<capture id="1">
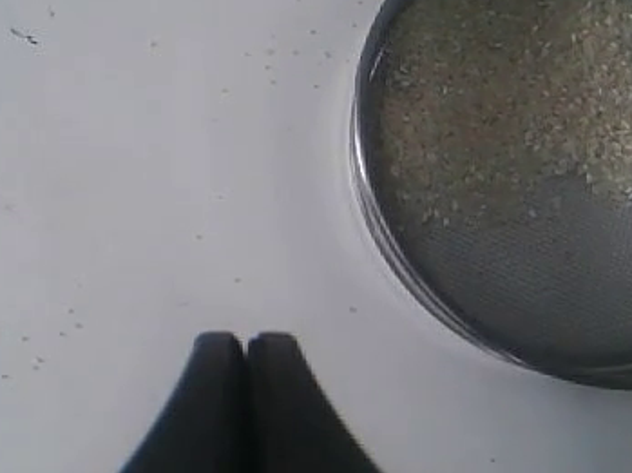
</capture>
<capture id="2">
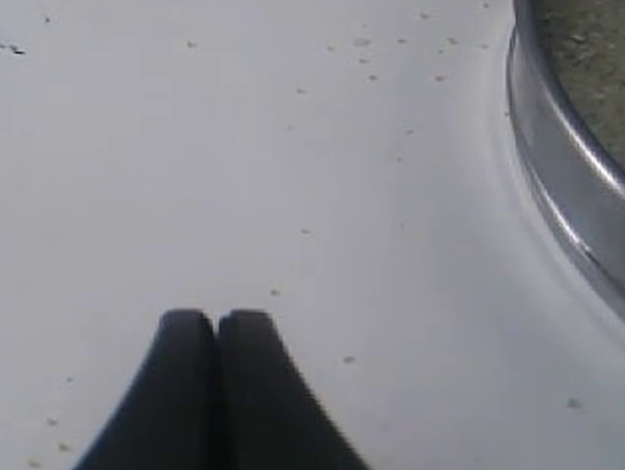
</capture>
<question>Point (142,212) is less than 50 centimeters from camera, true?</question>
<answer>Yep</answer>
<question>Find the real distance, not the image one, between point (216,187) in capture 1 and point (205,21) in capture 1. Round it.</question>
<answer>8 centimeters</answer>
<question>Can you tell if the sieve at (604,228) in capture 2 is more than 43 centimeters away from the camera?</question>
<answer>Nope</answer>
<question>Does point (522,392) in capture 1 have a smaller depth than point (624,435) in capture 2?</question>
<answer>Nope</answer>
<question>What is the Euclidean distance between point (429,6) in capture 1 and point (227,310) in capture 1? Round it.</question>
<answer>17 centimeters</answer>
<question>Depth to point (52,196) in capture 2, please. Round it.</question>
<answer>27 centimeters</answer>
